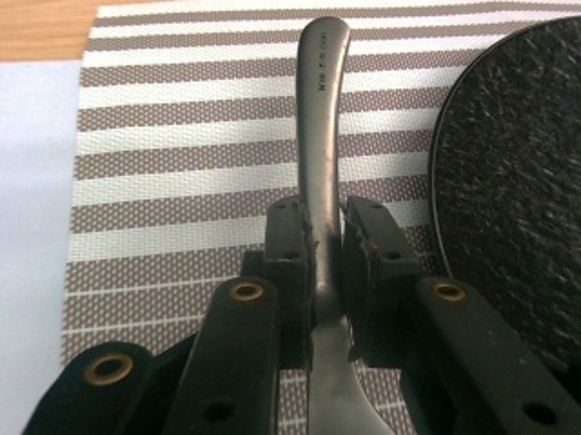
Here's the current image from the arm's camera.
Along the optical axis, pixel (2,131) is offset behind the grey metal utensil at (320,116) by 51 mm.
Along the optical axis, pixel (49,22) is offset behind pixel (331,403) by 116 mm.
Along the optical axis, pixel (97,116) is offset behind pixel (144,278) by 24 mm.
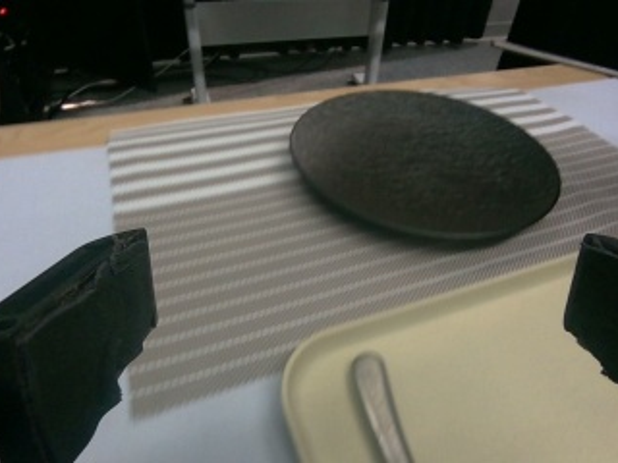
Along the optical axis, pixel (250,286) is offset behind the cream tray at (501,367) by 37 mm.
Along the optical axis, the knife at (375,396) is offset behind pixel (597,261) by 116 mm.
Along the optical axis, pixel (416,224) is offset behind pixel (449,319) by 37 mm.
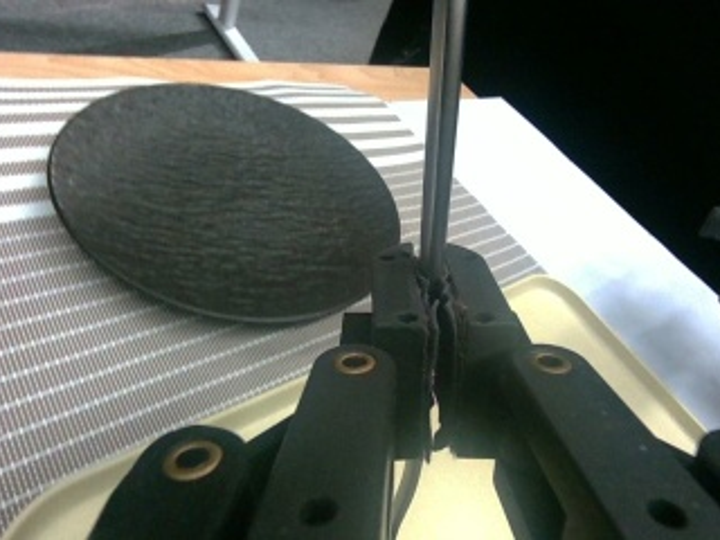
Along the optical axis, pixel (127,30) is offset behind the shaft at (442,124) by 1449 mm.
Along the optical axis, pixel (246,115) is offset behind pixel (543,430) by 304 mm.
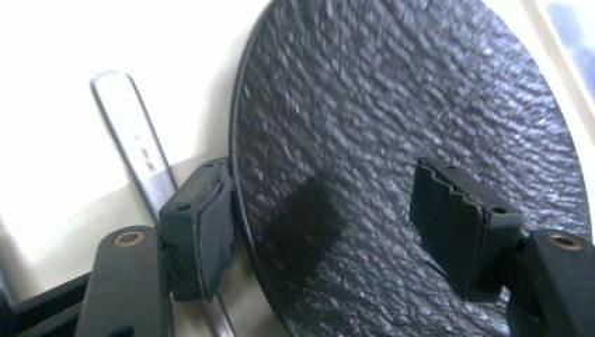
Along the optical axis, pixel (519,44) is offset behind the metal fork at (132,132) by 98 mm.
